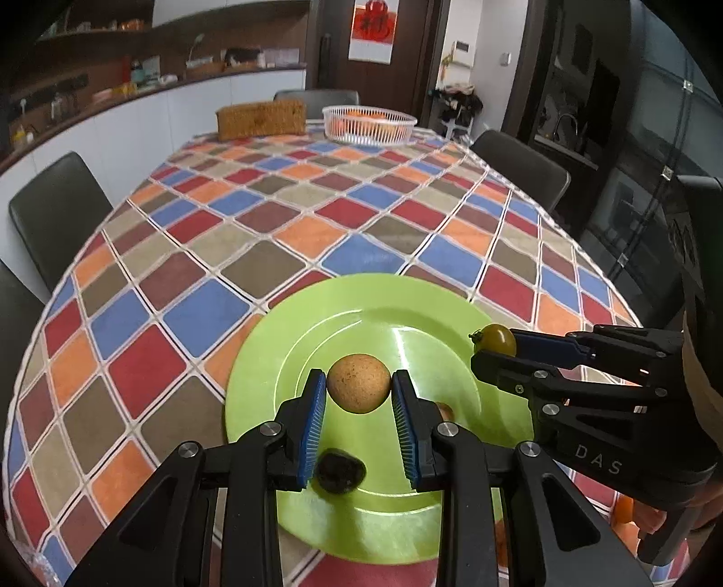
Confirm or deny: the tan round fruit at column 357, row 382 is wider than 2.4 in. Format: JSON
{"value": false}
Give me the range from the camera to the dark fruit at column 340, row 471. [inches] A rough figure will do. Format: JSON
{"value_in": 5}
Depth of the white basket at column 390, row 131 from the viewer? [inches] A rough figure will do. Format: JSON
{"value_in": 24}
